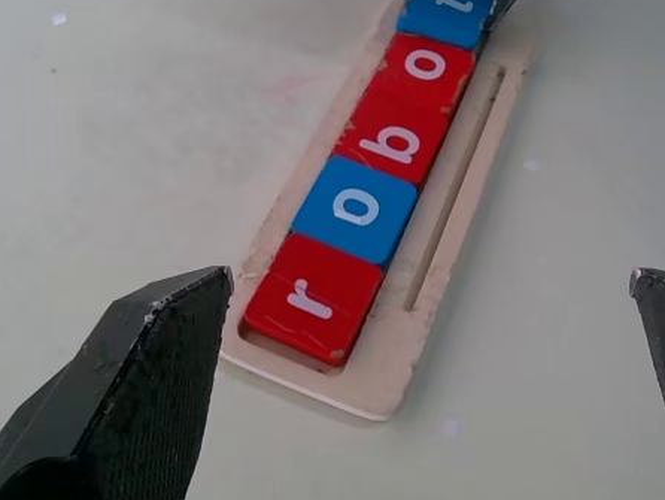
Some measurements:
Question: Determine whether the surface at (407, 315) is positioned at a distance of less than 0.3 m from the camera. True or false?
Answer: True

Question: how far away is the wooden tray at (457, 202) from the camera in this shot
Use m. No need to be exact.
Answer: Approximately 0.19 m

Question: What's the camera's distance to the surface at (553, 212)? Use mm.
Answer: Approximately 196 mm

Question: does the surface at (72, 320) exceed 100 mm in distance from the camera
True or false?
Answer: True

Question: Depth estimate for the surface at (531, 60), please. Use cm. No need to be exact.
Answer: Approximately 23 cm

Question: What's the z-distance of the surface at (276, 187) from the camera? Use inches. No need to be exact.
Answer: Approximately 8 in

